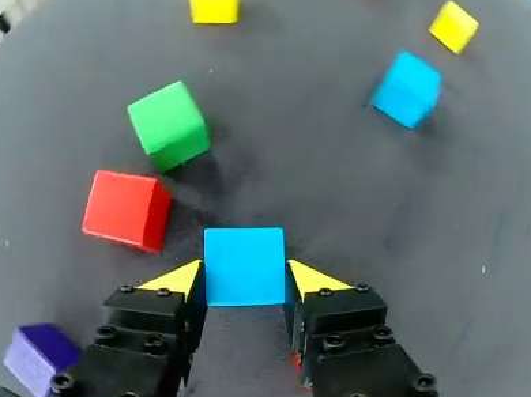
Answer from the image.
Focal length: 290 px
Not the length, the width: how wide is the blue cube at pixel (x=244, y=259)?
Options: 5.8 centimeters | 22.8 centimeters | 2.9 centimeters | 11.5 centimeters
2.9 centimeters
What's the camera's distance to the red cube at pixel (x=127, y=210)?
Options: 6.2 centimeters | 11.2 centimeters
11.2 centimeters
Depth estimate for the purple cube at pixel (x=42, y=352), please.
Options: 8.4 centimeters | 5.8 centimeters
8.4 centimeters
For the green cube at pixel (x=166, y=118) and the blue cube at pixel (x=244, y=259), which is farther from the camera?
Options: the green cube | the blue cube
the green cube
